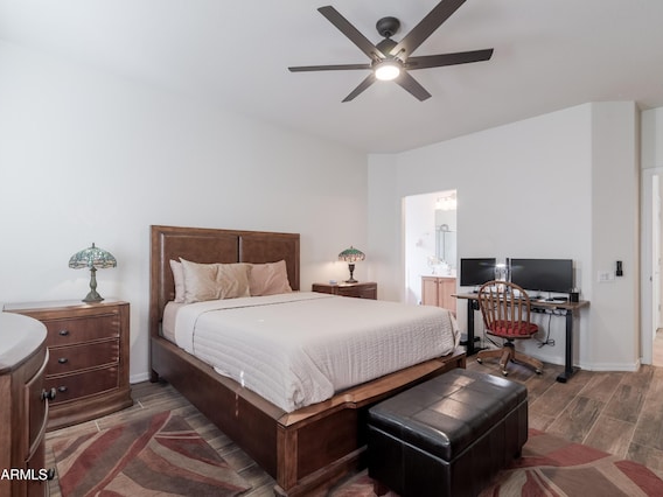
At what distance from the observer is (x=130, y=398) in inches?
110

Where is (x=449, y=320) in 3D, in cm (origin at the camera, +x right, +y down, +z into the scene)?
(93, 56, 270)

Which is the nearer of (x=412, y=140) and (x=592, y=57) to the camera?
(x=592, y=57)

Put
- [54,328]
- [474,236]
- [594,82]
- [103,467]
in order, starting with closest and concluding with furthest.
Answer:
1. [103,467]
2. [54,328]
3. [594,82]
4. [474,236]

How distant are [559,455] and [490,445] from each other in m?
0.72

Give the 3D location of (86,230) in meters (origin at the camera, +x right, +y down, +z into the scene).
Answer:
(-2.12, -0.16, 3.08)

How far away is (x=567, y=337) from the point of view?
3372 millimetres

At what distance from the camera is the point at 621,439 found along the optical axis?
7.32 ft

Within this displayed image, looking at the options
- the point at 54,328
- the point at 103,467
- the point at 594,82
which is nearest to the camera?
the point at 103,467

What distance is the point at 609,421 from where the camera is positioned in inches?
97.2

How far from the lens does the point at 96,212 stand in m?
3.13

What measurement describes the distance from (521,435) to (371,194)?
159 inches

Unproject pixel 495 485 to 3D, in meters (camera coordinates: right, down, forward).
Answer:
(0.87, 1.26, 1.83)

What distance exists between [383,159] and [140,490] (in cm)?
494

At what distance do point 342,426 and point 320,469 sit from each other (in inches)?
8.9

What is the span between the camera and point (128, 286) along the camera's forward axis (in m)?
3.30

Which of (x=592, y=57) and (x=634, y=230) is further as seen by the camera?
(x=634, y=230)

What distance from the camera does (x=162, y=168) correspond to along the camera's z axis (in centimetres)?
350

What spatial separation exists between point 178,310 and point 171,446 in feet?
3.57

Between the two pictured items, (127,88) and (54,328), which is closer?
(54,328)

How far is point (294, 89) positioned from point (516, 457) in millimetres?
3398

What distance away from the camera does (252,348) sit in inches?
79.1

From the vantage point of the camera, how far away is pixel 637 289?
3.66 m
